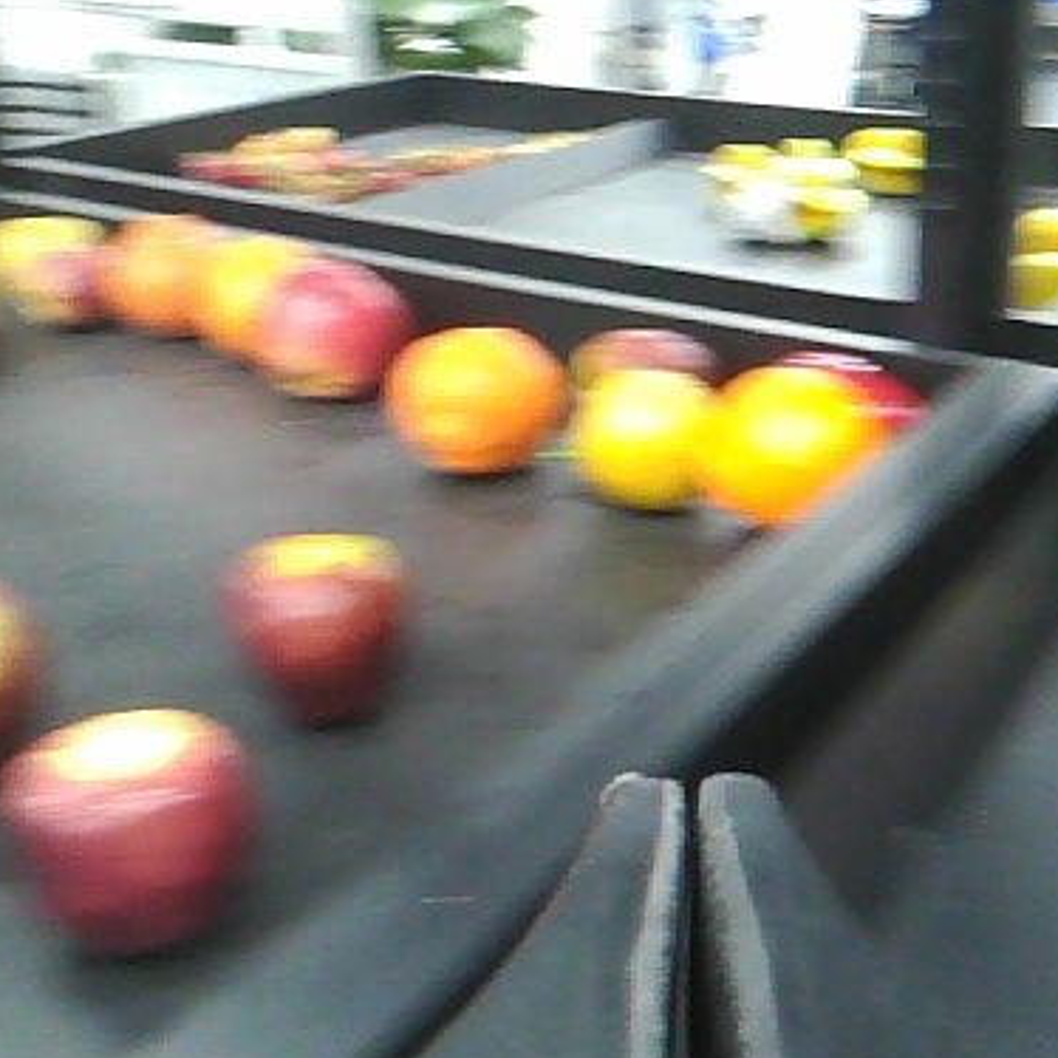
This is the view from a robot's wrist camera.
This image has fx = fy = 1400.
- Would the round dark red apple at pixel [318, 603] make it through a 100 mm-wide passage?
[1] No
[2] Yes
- [2] Yes
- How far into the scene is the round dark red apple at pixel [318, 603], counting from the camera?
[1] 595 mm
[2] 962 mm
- [1] 595 mm
